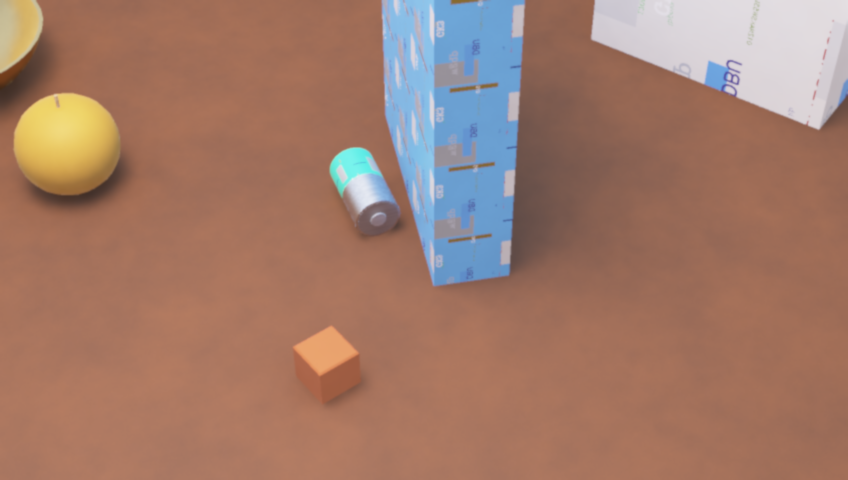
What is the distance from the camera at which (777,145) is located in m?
1.010

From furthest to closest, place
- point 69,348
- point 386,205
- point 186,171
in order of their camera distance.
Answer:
1. point 186,171
2. point 386,205
3. point 69,348

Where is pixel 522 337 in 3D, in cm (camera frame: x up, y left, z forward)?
(-6.4, -6.5, 87.0)

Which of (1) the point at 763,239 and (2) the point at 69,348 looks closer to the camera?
(2) the point at 69,348

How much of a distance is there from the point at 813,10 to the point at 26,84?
61.5cm

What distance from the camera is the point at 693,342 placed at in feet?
2.843

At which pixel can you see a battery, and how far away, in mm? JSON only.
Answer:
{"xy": [364, 192], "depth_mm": 926}

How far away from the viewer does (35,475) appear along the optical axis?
79.2 centimetres

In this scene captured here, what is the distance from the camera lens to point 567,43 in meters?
1.107

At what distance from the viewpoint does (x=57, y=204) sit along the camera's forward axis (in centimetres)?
96.6

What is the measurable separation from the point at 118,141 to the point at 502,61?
12.69 inches

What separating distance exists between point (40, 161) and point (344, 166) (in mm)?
213

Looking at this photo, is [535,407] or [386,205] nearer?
[535,407]

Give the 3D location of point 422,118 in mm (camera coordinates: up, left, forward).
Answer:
(78, 1, 849)

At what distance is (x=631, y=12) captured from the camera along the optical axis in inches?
42.04

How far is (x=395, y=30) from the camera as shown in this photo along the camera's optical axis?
91.6cm

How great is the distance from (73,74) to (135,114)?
79 millimetres

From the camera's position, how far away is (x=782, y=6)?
0.979 metres
